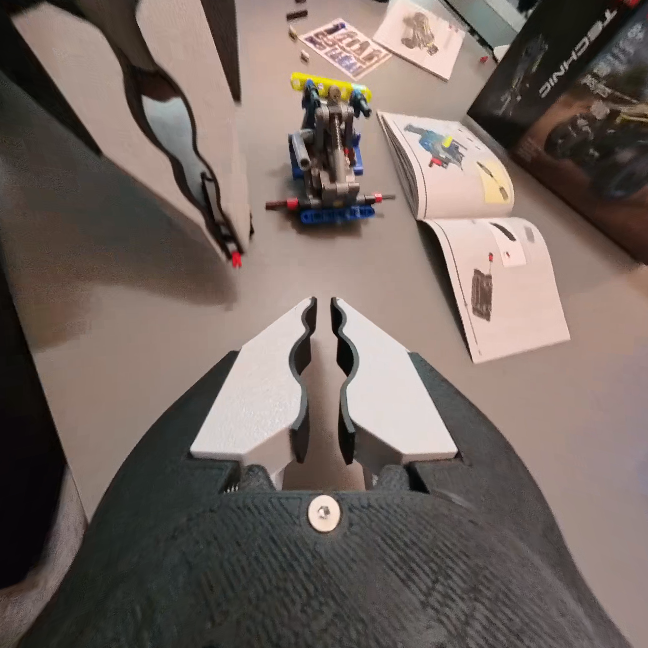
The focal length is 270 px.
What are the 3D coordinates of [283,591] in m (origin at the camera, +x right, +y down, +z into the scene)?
(-0.006, 0.040, 0.041)

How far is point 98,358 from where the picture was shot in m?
0.148

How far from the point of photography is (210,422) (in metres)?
0.070

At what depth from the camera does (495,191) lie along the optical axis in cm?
25.3

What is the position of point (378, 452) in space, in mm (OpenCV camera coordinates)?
(13, 32, 67)

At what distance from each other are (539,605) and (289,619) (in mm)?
36

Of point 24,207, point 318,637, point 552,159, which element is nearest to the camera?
point 318,637

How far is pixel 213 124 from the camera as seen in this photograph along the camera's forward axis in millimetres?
116

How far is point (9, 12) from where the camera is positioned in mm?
91

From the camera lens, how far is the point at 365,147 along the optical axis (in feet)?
0.848

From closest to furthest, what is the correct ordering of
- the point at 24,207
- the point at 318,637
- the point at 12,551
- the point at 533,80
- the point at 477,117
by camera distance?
1. the point at 318,637
2. the point at 12,551
3. the point at 24,207
4. the point at 533,80
5. the point at 477,117

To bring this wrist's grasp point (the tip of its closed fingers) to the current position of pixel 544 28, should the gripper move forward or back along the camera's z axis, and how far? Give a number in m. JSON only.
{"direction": "forward", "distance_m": 0.084}

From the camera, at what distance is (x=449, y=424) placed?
0.070m

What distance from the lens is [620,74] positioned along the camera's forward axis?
22.2 cm

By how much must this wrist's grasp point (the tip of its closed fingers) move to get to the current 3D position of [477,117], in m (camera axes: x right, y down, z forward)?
(0.173, -0.219, 0.155)

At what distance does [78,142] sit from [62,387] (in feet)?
0.564

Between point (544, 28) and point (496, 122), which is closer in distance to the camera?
point (544, 28)

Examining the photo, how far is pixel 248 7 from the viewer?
0.964 feet

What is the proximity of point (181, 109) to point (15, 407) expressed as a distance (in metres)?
0.236

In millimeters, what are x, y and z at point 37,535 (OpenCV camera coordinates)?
(-134, 99, 127)

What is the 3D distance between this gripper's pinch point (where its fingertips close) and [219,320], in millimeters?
69

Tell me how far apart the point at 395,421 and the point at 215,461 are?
0.045 m

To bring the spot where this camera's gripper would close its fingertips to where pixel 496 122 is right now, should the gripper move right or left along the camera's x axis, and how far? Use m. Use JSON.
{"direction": "right", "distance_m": 0.188}

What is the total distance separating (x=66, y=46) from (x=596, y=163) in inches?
15.60

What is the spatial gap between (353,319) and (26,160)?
24.0cm

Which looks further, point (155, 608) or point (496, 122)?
point (496, 122)

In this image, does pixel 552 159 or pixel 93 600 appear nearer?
pixel 93 600
